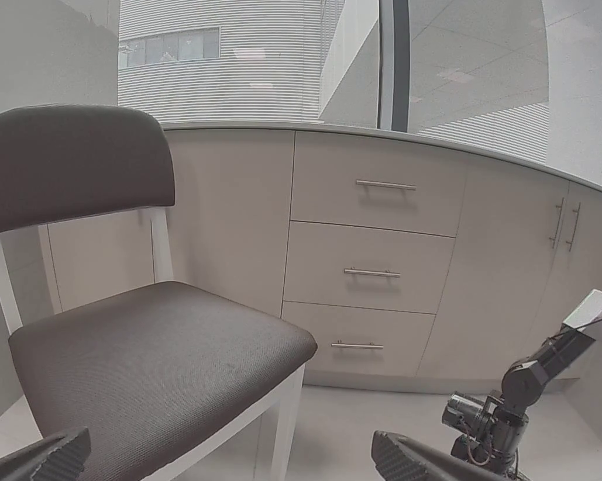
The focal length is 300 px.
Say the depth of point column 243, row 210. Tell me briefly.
Close to 77.5 cm.
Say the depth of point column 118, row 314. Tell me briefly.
Close to 42.5 cm.
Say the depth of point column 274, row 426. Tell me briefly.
Close to 75.0 cm.
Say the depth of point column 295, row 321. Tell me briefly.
Close to 85.1 cm.
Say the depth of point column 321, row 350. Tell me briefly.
Close to 87.8 cm.
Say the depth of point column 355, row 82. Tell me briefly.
Close to 121.1 cm.
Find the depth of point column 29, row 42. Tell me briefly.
It's about 60.6 cm away.
